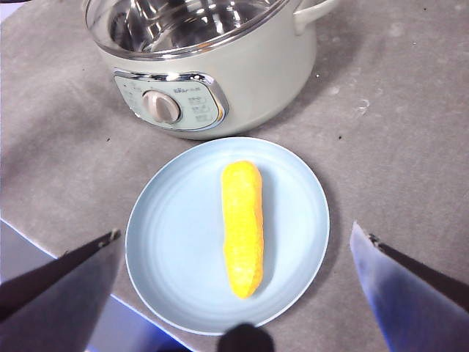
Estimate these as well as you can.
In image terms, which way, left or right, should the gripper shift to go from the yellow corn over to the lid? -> left
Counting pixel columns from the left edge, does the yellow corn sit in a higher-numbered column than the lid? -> yes
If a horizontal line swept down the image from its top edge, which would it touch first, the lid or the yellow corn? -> the lid
